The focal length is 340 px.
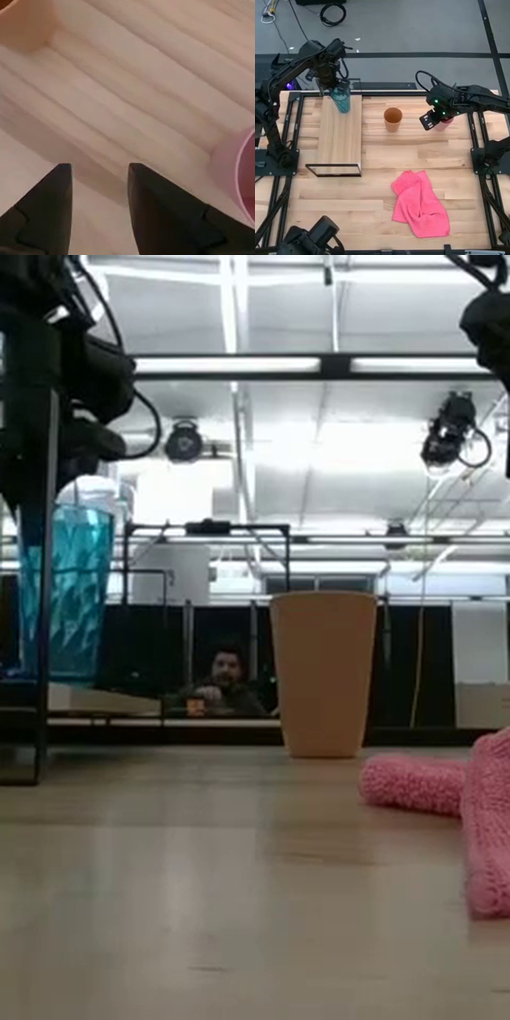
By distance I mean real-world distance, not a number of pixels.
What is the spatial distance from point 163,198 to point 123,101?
23.9cm

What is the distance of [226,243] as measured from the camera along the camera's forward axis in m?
0.064

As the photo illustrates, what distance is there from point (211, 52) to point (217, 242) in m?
0.277

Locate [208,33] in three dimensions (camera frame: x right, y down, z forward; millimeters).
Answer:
(72, -86, 321)

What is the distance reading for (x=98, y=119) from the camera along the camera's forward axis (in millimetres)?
315

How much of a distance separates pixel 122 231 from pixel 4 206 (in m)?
0.113

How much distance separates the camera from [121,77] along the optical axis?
0.318m

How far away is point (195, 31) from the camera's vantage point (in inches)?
12.63

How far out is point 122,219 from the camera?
312mm

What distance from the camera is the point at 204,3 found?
1.057 feet

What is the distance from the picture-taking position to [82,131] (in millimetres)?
315

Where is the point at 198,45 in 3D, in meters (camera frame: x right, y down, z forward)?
(0.063, -0.075, 0.320)

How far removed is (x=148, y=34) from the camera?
32.0 cm

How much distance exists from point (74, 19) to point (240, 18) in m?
0.152

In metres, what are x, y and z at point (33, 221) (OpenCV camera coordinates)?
(-0.019, 0.019, 0.065)

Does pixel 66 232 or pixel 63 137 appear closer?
pixel 66 232

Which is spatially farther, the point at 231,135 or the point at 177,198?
the point at 231,135

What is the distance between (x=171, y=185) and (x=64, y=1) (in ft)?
0.904

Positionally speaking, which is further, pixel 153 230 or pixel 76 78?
pixel 76 78

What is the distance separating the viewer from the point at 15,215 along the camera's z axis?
0.067 m

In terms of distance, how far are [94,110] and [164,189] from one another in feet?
0.766
